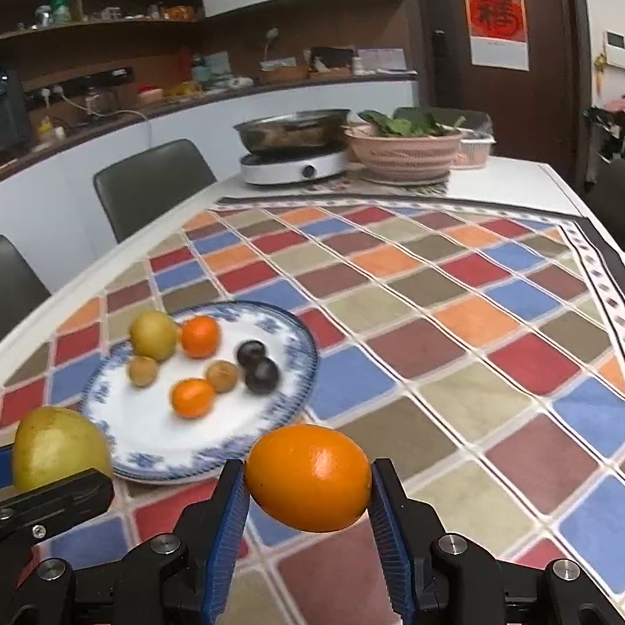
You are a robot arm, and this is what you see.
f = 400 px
Is the orange seen at (310, 476) under 9 centimeters wide? -> yes
Which way does the orange seen at (310, 476) need to move relative to the camera to reach the fruit plate seen at (158, 447), farther or closer? -> farther
Which way along the image's horizontal axis does the orange seen at (310, 476) need to go to meet the yellowish fruit seen at (58, 444)? Reply with left or right. -> left
